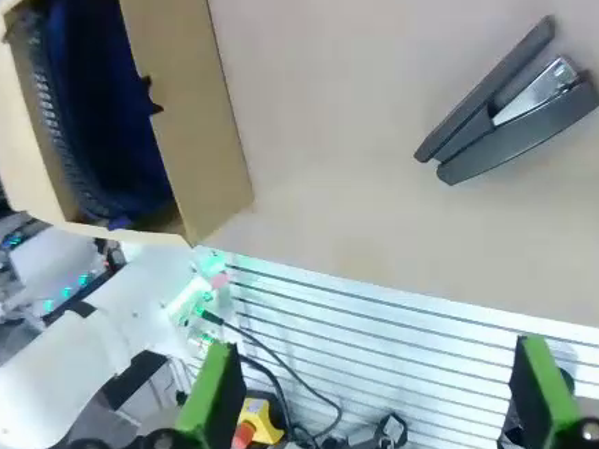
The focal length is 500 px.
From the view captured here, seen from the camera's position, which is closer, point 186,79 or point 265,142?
point 186,79

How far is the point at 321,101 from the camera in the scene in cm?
35.6

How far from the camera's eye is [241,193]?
42.3 cm

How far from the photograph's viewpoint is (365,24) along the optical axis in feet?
1.019

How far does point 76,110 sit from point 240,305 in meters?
0.425

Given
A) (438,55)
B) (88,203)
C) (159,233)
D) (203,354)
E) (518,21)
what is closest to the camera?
(518,21)

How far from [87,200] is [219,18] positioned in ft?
0.684

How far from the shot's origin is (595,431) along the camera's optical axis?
85 mm

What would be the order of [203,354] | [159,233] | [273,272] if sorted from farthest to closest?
1. [203,354]
2. [273,272]
3. [159,233]

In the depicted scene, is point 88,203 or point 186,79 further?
point 88,203

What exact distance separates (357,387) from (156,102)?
0.523 meters

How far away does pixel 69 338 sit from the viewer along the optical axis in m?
0.591

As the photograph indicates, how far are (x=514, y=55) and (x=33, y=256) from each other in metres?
2.395

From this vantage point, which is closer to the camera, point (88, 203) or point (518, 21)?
point (518, 21)

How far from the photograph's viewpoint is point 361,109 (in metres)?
0.343

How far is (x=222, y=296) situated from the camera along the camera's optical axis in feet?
2.416

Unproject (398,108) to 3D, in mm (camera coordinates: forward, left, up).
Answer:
(328, -67, 80)

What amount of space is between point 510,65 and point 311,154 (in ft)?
0.573

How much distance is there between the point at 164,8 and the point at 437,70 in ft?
0.653

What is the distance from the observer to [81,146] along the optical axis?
400 millimetres

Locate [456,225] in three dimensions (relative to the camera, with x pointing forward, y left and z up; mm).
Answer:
(347, -114, -1)

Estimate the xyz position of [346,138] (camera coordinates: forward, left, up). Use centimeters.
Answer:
(36.1, -3.4, 6.4)

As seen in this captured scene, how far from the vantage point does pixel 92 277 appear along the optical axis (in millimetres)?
2372
